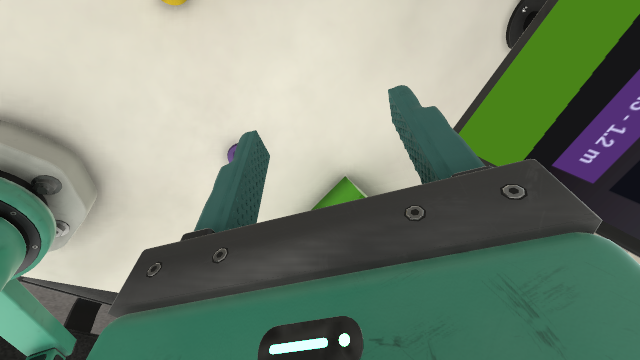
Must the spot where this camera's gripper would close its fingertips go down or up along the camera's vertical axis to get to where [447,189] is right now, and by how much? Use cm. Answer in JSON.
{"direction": "down", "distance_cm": 3.4}

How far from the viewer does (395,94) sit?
129mm

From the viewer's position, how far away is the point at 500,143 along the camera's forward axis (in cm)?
32.5

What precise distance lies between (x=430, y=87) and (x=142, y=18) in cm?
45.6

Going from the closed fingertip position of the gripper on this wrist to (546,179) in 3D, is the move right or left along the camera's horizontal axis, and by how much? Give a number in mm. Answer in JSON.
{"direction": "right", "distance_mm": 46}

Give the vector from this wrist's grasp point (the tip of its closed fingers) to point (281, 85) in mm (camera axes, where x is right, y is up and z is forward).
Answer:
(-60, 109, 235)

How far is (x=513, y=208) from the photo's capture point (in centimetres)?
5.3

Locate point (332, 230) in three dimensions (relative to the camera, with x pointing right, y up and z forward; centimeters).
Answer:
(0.3, -1.2, 6.3)

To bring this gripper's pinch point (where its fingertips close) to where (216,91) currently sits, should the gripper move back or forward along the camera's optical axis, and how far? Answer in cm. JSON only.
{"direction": "forward", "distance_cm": 20.7}

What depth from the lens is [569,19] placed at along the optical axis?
302mm

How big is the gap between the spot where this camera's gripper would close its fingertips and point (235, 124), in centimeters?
27.8

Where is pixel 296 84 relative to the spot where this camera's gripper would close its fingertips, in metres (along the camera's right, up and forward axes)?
(-0.038, 0.114, 0.243)

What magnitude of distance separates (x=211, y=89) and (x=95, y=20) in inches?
5.08

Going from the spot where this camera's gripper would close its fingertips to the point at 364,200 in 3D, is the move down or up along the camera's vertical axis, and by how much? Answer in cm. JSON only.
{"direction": "down", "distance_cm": 3.7}

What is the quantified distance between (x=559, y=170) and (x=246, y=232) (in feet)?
1.113

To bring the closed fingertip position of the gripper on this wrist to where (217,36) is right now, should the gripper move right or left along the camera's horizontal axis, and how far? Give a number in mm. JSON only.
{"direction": "left", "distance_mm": 131}

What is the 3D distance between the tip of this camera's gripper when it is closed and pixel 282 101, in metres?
0.271

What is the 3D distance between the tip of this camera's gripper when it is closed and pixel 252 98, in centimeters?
26.6

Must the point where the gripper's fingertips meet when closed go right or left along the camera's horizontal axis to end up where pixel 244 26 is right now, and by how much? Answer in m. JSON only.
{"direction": "left", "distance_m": 0.099}

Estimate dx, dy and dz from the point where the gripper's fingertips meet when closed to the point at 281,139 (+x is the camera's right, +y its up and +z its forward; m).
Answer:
(-0.067, 0.036, 0.280)
